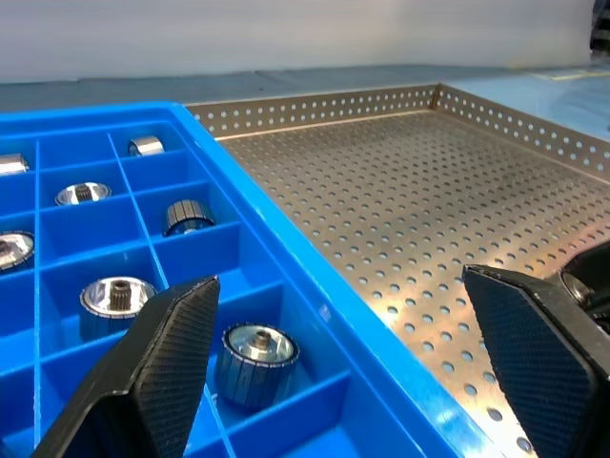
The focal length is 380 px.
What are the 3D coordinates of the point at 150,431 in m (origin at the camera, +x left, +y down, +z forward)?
(0.026, 0.034, 0.063)

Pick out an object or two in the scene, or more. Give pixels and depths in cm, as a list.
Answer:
- roller [254, 349]: 17.4 cm

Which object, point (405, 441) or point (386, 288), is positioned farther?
point (386, 288)

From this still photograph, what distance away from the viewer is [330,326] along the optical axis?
0.533ft

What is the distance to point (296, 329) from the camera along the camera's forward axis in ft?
0.620

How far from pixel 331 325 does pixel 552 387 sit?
100mm

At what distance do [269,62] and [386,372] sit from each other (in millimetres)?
750

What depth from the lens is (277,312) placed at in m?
0.201

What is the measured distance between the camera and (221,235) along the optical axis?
233 mm

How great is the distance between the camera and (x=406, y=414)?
0.129m

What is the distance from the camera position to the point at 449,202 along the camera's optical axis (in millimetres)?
356

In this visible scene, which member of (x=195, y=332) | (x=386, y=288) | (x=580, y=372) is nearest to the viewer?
(x=580, y=372)

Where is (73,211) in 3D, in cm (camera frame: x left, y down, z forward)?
(14.8, -1.3, 23.7)

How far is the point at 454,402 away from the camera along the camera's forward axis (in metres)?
0.127

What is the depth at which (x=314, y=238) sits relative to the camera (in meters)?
0.294

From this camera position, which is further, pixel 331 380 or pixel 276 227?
pixel 276 227

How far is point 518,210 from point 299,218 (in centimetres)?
21.1

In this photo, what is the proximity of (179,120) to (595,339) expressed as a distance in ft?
1.047
